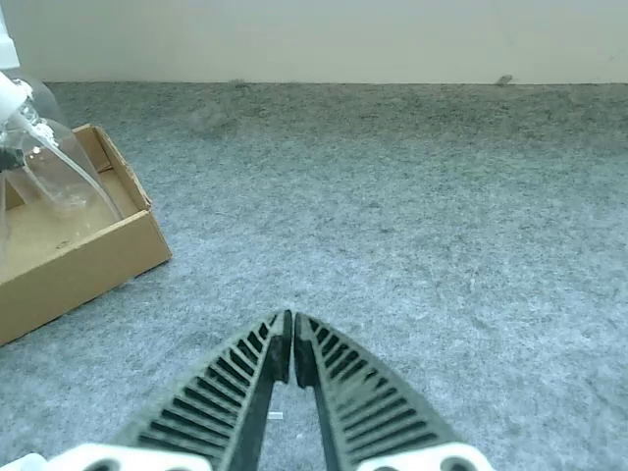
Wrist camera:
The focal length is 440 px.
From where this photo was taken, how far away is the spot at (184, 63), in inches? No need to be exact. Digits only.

19

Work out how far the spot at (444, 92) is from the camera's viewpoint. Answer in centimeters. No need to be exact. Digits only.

40

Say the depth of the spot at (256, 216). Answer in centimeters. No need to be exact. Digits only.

31

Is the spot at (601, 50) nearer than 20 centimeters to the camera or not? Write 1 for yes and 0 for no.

0

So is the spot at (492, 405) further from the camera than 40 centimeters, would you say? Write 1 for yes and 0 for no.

0

